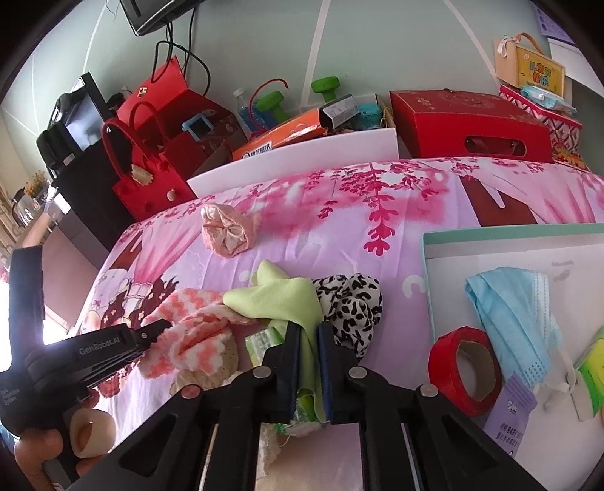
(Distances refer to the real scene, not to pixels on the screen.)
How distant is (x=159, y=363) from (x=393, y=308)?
0.191m

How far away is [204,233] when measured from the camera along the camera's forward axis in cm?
24.5

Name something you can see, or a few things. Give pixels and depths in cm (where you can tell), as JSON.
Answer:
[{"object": "red tape roll", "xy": [466, 370], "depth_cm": 11.5}, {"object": "light green cloth", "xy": [279, 298], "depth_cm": 14.0}, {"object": "blue face mask", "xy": [510, 310]}, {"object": "white board", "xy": [295, 162], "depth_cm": 35.3}, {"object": "bed sheet", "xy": [340, 234], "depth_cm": 23.0}, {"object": "pink balled-up cloth", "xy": [225, 232], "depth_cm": 25.2}]

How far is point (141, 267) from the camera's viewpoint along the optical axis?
1.066 feet

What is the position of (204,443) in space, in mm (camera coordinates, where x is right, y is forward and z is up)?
(-32, 53, -56)

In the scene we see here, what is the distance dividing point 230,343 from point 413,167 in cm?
29.7

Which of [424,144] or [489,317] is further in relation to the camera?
[424,144]

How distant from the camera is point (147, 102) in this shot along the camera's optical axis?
1.202 ft

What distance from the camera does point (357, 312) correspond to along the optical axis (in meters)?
0.139

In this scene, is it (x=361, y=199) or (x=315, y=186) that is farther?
(x=315, y=186)

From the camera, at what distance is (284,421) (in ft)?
0.215

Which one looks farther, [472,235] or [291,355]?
[472,235]

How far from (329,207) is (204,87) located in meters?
0.598

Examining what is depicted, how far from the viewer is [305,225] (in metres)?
0.255

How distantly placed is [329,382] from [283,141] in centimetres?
38.9

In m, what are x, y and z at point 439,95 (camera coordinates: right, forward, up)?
(0.303, 0.355, 0.390)

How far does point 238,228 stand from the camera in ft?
0.802

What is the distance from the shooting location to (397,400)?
67 mm
